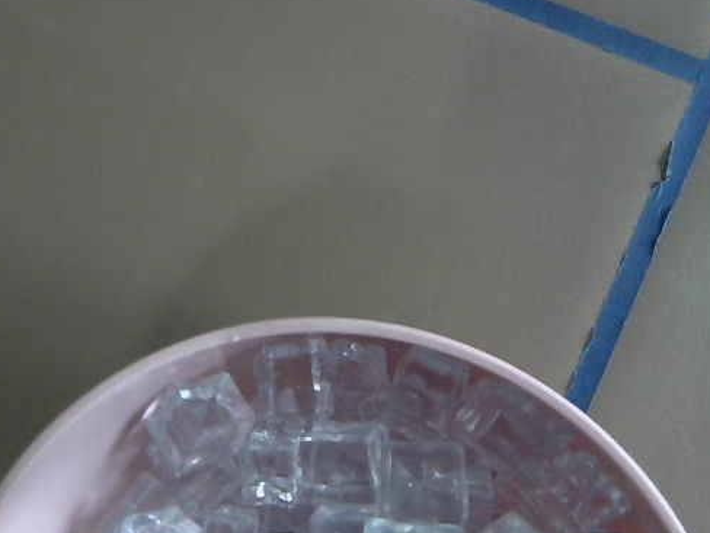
What gripper opening do I need for the ice near (198,421)? Use a full sentence. Answer: Side to side, the width of the ice near (198,421) is about 1.2 inches.
